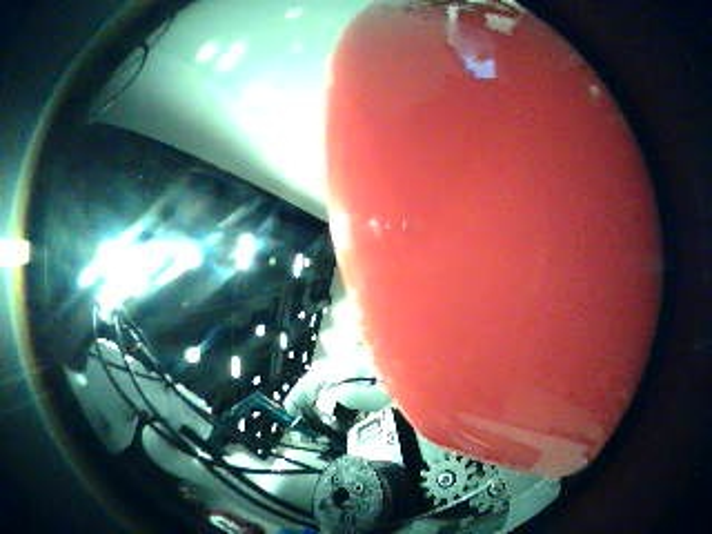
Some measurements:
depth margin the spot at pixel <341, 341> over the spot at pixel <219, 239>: 3.1 metres
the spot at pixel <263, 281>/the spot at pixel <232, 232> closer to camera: the spot at pixel <232, 232>
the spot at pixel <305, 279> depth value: 4.9 metres
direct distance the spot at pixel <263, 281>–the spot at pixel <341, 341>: 3.4 metres
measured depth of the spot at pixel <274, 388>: 4.2 metres
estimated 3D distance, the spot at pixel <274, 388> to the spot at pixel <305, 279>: 3.7 metres
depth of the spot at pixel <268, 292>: 3.5 metres
